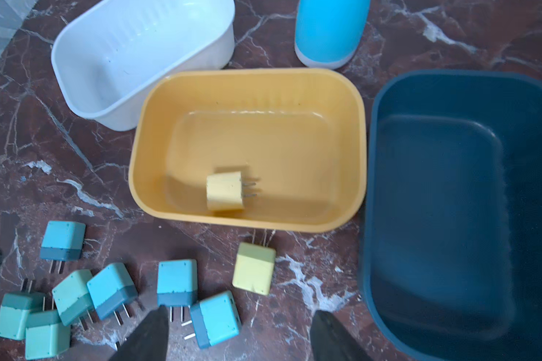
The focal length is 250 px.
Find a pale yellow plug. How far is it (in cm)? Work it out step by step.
Location: (225, 188)
Edges: (206, 192), (242, 190)
Size in the image = √((242 − 206)² + (192 − 190)²) = 36 px
True size ≈ 4.2 cm
Distance = focal length × true size / size in the image = 250 × 4.2 / 36 = 29.2 cm
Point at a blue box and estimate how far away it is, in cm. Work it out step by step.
Location: (176, 287)
Edges: (157, 284), (197, 282)
Size in the image = √((197 − 157)² + (284 − 282)²) = 40 px
True size ≈ 4.4 cm
Distance = focal length × true size / size in the image = 250 × 4.4 / 40 = 27.5 cm
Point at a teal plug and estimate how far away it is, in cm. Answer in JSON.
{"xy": [21, 303], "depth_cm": 29.8}
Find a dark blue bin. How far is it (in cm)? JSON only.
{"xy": [478, 282], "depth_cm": 24.4}
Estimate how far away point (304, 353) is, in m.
0.26
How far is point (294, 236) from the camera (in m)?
0.29
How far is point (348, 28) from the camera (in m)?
0.28
